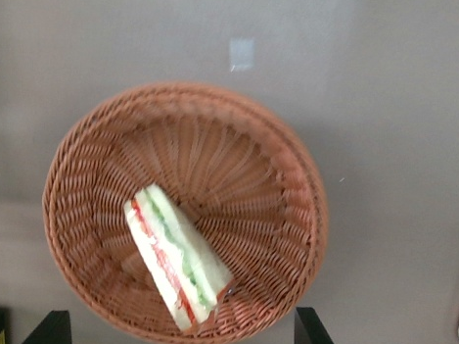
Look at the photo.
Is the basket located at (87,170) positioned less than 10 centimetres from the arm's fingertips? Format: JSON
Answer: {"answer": false}
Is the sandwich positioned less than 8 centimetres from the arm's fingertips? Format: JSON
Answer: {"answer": false}
